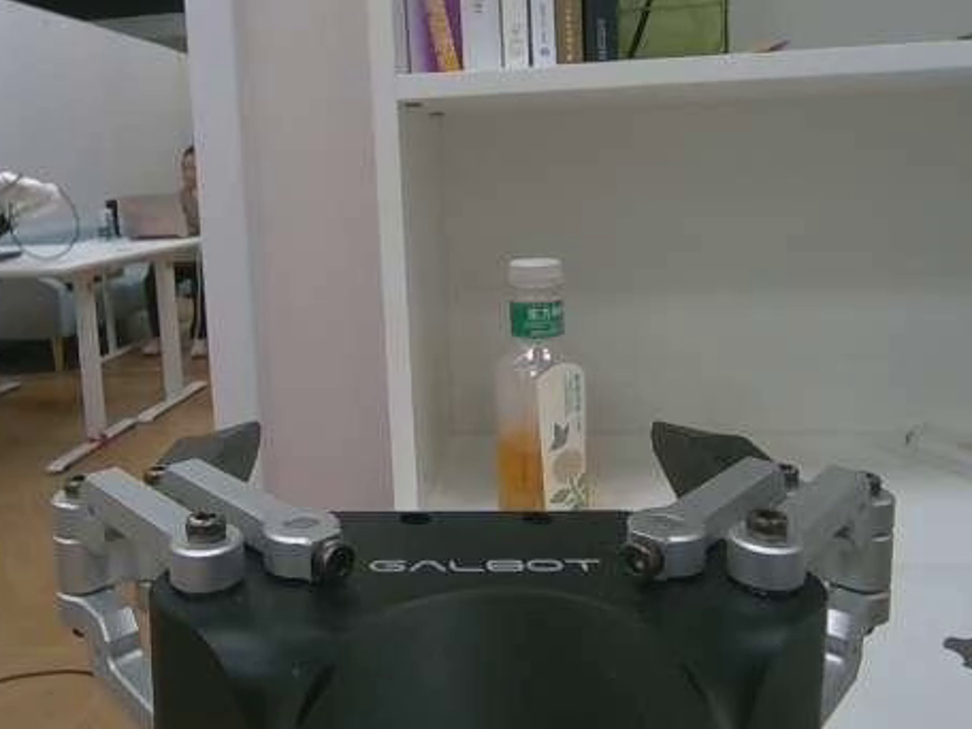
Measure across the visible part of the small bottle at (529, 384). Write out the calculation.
Actual size: about 6.7 cm
Edges: (496, 386), (583, 382)
Size in pixels = sqrt((583 - 496)^2 + (386 - 382)^2) = 87 px
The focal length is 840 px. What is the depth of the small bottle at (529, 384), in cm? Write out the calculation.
Depth = focal length * actual size / size in pixels = 840 * 6.7 / 87 = 64.7 cm
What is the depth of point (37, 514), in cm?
259.7
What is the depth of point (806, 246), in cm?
80.6
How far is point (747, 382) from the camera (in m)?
0.828
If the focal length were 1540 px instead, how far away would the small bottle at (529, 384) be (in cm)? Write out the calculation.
Depth = focal length * actual size / size in pixels = 1540 * 6.7 / 87 = 118.6 cm
